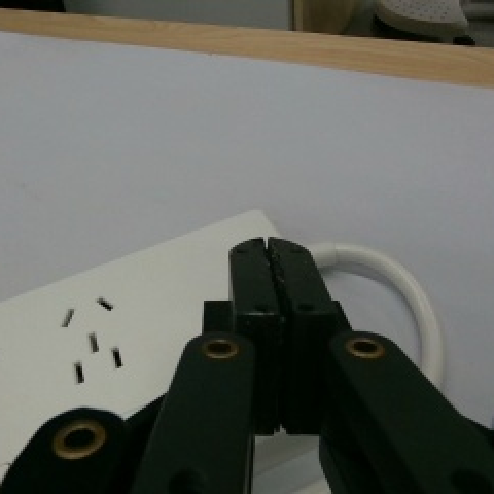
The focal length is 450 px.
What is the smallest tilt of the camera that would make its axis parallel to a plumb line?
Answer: 43°
